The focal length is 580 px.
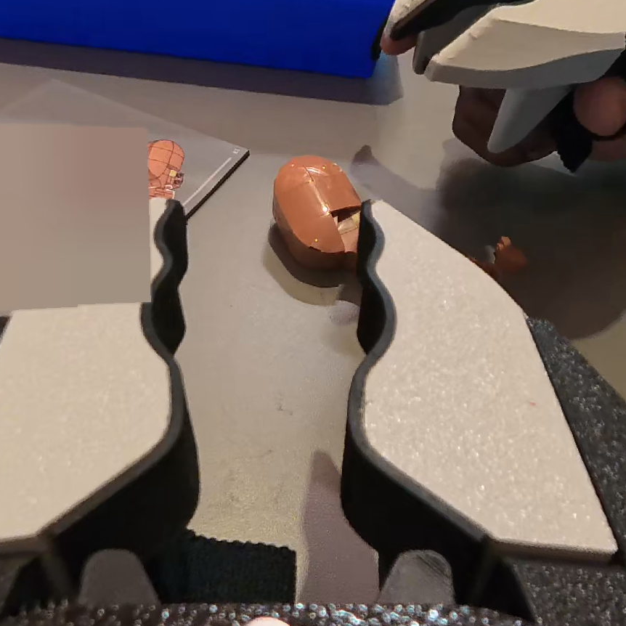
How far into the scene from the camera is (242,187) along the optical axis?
0.905ft

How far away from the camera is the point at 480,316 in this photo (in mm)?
95

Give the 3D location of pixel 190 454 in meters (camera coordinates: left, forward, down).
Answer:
(0.017, 0.080, 0.018)

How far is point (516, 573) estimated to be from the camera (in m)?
0.063

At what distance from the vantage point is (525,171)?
1.033 feet

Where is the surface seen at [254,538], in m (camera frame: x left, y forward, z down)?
(0.018, 0.177, 0.064)

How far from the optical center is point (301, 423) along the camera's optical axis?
0.202 metres

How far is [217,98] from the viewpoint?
1.061ft

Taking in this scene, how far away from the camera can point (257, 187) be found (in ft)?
0.909

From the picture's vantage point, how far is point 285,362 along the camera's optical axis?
0.217 metres

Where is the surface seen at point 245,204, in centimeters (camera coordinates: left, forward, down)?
(3.2, 26.8, -5.3)

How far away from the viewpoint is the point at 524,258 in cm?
25.8
